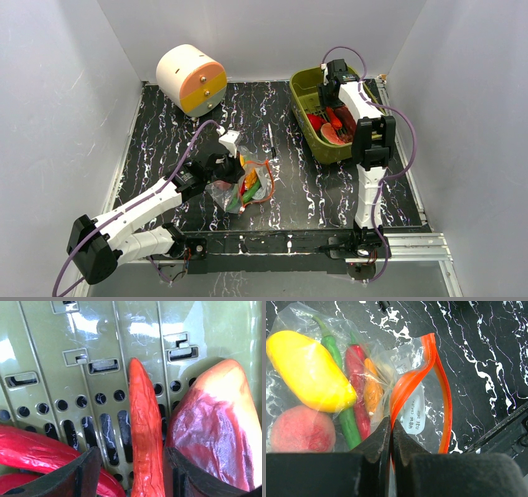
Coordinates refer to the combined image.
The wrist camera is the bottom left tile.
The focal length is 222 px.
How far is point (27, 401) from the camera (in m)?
0.176
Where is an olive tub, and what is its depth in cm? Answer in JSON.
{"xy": [54, 346], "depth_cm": 16.2}
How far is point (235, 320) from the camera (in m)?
0.167
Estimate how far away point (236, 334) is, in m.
0.172
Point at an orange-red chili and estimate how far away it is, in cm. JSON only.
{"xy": [145, 438], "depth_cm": 16.9}
